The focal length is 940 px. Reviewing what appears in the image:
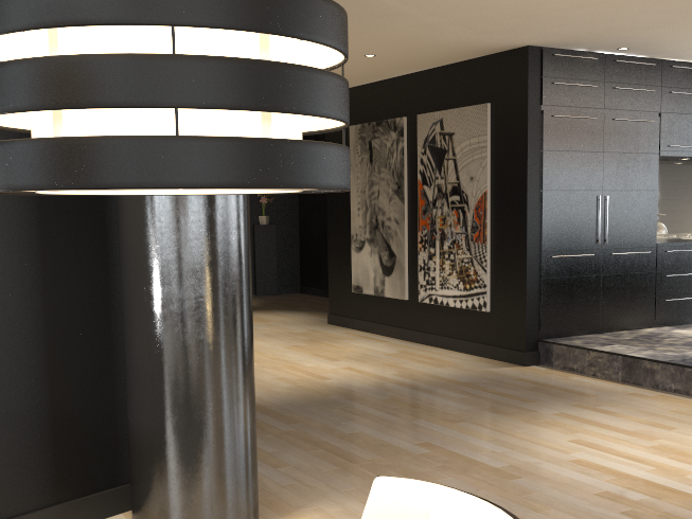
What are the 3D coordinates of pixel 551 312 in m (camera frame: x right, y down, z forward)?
(1.82, 0.47, 8.18)

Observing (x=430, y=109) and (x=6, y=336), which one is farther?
(x=430, y=109)

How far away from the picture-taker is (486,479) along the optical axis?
185 inches

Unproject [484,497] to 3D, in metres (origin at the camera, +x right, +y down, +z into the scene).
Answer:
(0.67, 1.15, 4.41)

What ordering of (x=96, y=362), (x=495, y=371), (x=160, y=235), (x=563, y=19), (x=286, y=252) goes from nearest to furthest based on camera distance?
(x=160, y=235) < (x=96, y=362) < (x=563, y=19) < (x=495, y=371) < (x=286, y=252)

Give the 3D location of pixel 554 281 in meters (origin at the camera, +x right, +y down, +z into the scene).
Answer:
(1.84, 0.19, 8.18)

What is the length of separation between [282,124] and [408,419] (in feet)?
16.2

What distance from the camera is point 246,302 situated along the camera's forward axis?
4005 millimetres

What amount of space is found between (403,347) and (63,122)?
8.15 metres

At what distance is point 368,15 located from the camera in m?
6.74

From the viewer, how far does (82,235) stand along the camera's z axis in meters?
4.17

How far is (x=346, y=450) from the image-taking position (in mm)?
5356

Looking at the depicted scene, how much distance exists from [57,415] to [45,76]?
10.3 ft

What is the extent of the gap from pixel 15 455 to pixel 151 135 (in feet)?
10.1

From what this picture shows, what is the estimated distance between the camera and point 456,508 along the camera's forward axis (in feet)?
6.13

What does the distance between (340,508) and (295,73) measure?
335 cm

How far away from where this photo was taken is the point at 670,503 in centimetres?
424

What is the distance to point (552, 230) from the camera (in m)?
8.14

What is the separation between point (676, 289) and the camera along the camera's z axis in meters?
8.92

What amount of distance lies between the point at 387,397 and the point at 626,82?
12.5ft

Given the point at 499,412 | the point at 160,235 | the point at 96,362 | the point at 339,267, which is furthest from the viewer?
the point at 339,267

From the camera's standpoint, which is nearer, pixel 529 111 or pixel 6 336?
pixel 6 336

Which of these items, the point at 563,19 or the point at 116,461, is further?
the point at 563,19
